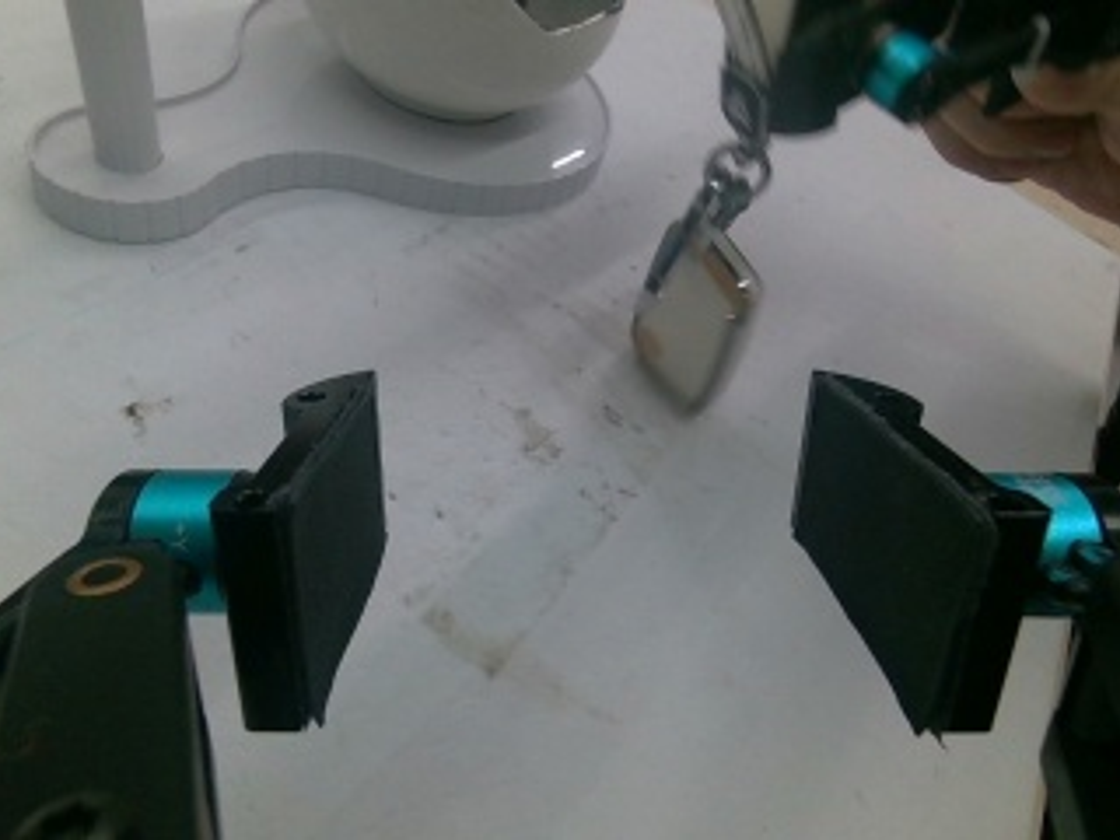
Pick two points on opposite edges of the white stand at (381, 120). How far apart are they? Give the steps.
Physical size ≈ 22.8 cm
Edge pixels: (50, 120), (607, 120)
Size in pixels = 607 − 50 = 557 px
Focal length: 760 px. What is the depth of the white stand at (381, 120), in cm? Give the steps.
Depth = focal length × physical size ÷ size in pixels = 760 × 22.8 ÷ 557 = 31.1 cm
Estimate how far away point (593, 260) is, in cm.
31.0
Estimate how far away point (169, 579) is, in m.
0.070
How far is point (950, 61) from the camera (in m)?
0.166
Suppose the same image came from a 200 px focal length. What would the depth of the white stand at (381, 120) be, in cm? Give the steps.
Depth = focal length × physical size ÷ size in pixels = 200 × 22.8 ÷ 557 = 8.2 cm
